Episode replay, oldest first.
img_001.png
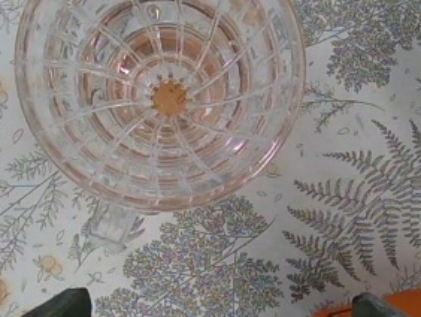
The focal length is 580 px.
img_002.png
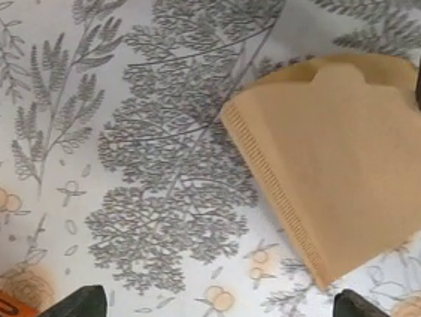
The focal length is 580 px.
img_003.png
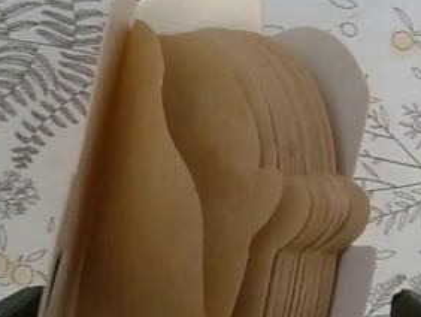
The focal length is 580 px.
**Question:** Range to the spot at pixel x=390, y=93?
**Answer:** Roughly 9.3 in from the viewpoint.

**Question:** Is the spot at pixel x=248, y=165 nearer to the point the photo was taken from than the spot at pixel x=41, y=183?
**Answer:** yes

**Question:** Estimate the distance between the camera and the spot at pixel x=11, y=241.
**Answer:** I'd estimate 8.8 in.

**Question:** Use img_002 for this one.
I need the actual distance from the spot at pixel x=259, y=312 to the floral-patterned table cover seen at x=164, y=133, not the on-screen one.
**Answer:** Straight line: 4.0 in.

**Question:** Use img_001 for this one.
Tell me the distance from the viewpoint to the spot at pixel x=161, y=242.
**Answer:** 16.6 in or so.

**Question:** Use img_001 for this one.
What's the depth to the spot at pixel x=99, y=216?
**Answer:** 16.6 in from the camera.

